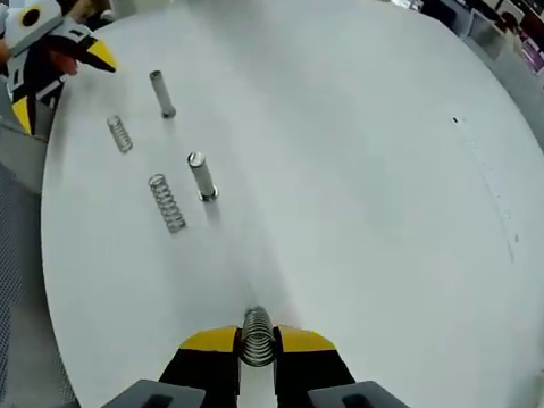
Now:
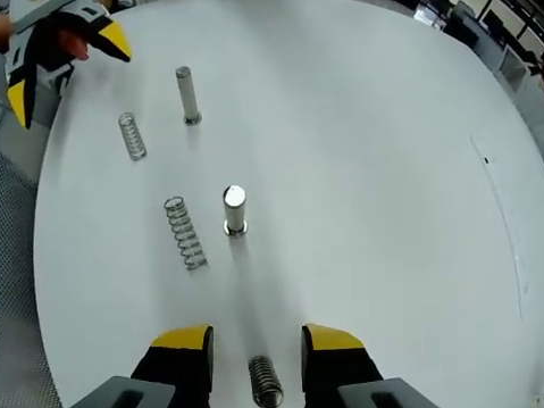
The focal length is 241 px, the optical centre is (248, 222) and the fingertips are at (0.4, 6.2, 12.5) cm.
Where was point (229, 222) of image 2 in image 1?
[202, 189]
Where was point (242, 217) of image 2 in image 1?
[210, 182]
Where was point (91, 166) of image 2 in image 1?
[87, 162]
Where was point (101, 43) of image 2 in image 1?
[89, 59]
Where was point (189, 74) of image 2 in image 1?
[160, 76]
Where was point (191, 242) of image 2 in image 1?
[172, 210]
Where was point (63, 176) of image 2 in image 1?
[64, 175]
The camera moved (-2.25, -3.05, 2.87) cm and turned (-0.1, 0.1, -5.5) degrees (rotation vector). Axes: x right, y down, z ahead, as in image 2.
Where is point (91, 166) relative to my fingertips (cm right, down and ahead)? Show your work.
In image 1: (87, 162)
Lens distortion: too large to triangulate
Depth ~ 18.6 cm
Right of the camera ~ -14.7 cm
Down from the camera ~ -5.3 cm
Offset = (right, down, depth) - fingertips = (-14.7, -5.3, 18.6) - (0.4, 6.2, 12.5) = (-15.1, -11.5, 6.1) cm
Would the fingertips close on that exact spot? no
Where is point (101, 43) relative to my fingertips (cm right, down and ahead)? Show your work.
In image 1: (89, 59)
Lens distortion: too large to triangulate
Depth ~ 13.4 cm
Right of the camera ~ -12.7 cm
Down from the camera ~ -15.5 cm
Offset = (right, down, depth) - fingertips = (-12.7, -15.5, 13.4) - (0.4, 6.2, 12.5) = (-13.1, -21.7, 0.9) cm
Would the fingertips close on that exact spot? no
